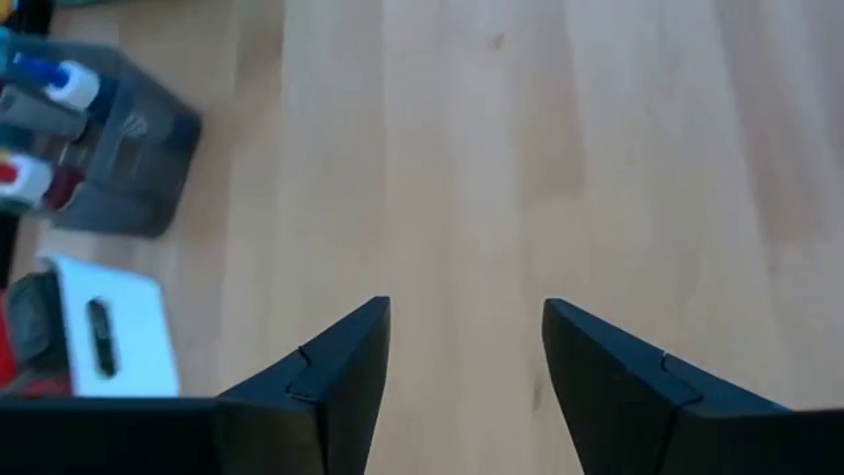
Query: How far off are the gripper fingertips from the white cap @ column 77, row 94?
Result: 0.326m from the fingertips.
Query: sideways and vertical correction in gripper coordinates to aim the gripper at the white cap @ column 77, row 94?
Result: It's 0.248m left and 0.052m up in the gripper's frame.
